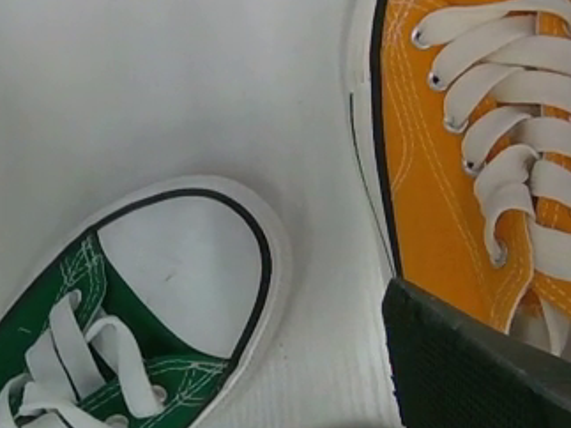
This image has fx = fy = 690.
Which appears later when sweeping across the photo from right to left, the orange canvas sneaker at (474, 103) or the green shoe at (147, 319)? The green shoe.
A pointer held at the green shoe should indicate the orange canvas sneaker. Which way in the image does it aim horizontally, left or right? Right.
